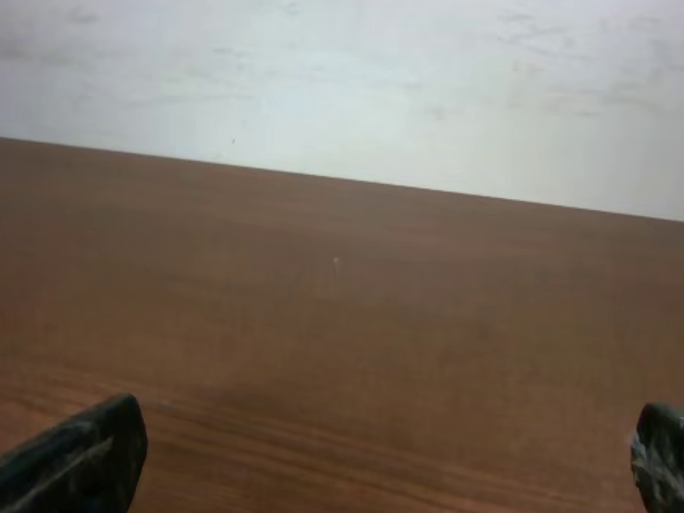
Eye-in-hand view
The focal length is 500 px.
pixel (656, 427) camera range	0.083 m
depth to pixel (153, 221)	0.554 m
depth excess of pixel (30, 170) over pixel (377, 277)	0.221 m
